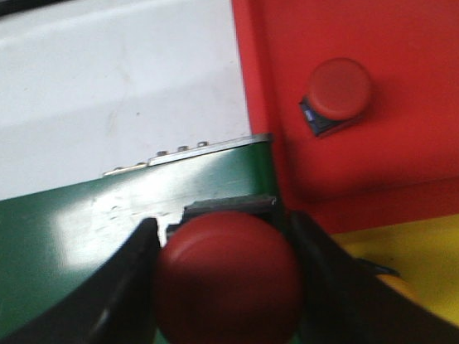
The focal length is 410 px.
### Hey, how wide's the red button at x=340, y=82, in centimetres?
3.5

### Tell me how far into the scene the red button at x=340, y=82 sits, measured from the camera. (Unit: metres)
0.243

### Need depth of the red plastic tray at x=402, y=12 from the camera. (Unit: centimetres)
32.2

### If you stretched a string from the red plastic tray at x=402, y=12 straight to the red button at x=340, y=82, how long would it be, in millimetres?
125

